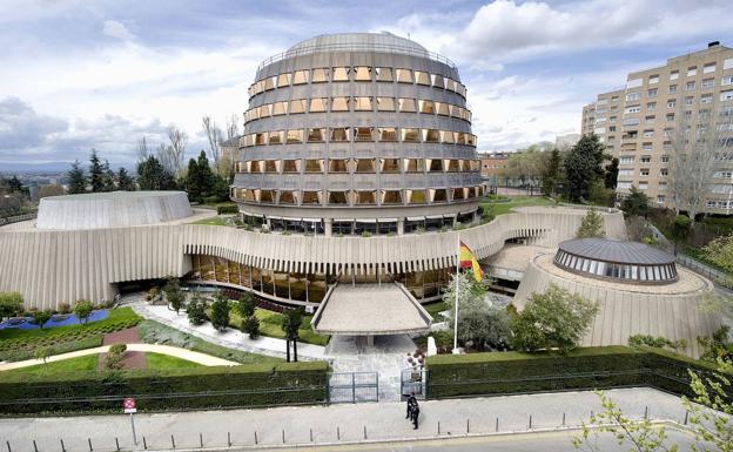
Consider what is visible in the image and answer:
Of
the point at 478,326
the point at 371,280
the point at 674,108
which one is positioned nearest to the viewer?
the point at 478,326

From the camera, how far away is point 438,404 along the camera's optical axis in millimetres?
22719

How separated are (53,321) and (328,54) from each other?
39881mm

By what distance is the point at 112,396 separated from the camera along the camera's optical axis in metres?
22.3

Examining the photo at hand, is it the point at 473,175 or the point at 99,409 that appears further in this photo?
the point at 473,175

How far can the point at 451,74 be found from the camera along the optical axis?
46.1 meters

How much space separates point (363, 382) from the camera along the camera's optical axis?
25.3 meters

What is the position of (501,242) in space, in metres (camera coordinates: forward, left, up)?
(46.03, -16.81, -2.05)

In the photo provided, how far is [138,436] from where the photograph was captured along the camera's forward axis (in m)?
20.3

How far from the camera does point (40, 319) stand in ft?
115

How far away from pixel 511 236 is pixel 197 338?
39.8m

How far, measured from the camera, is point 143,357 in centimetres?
2936

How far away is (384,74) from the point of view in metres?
41.0

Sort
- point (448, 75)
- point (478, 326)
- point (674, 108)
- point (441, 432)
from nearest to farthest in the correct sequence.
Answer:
point (441, 432) → point (478, 326) → point (448, 75) → point (674, 108)

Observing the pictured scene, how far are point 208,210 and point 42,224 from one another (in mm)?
20771

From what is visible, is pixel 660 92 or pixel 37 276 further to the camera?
pixel 660 92

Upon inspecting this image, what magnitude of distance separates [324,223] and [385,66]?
18.8 metres

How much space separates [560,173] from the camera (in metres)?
79.6

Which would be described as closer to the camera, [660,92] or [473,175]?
[473,175]

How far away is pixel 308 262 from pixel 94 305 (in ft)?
79.6

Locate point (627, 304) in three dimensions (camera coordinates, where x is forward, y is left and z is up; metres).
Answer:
(27.88, -19.78, -5.96)

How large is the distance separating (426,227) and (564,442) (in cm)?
2610

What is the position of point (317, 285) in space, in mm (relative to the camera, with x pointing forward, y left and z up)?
(38156, 5049, -6205)
